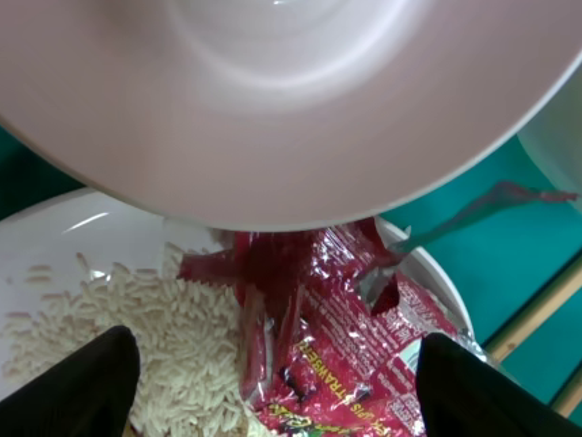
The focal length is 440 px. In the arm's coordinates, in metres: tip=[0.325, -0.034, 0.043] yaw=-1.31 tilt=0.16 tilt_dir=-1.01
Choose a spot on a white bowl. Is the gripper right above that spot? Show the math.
White bowl: at (265, 88)
Where the gripper would land: (259, 269)
Error right in the picture ≈ 0.003 m
Error up in the picture ≈ 0.048 m
Picture right, in the arm's axes = (cos(yaw), sin(yaw)) = (cos(-1.31), sin(-1.31)) = (0.258, -0.966)
Picture up, in the arm's axes = (-sin(yaw), cos(yaw)) = (0.966, 0.258)
Move = error right * picture right + error up * picture up = 0.003 * (0.258, -0.966) + 0.048 * (0.966, 0.258) = (0.047, 0.009) m
Goal = tip + move = (0.325, -0.034) + (0.047, 0.009) = (0.372, -0.025) m
Length of the move = sqrt(0.047^2 + 0.009^2) = 0.048 m
Lined up (within 0.02 m)? 0.048 >= 0.02, so no
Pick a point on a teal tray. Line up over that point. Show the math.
Teal tray: at (509, 253)
Where the gripper would land: (259, 269)
Error right in the picture ≈ 0.091 m
Error up in the picture ≈ -0.013 m, after correcting for the viewing angle (in raw pixels, the point is above the landing spot)
Picture right, in the arm's axes = (cos(yaw), sin(yaw)) = (cos(-1.31), sin(-1.31)) = (0.258, -0.966)
Picture up, in the arm's axes = (-sin(yaw), cos(yaw)) = (0.966, 0.258)
Move = error right * picture right + error up * picture up = 0.091 * (0.258, -0.966) + (-0.013) * (0.966, 0.258) = (0.011, -0.091) m
Goal = tip + move = (0.325, -0.034) + (0.011, -0.091) = (0.336, -0.125) m
Length of the move = sqrt(0.011^2 + (-0.091)^2) = 0.092 m
Lined up already (within 0.02 m)? 0.092 >= 0.02, so no
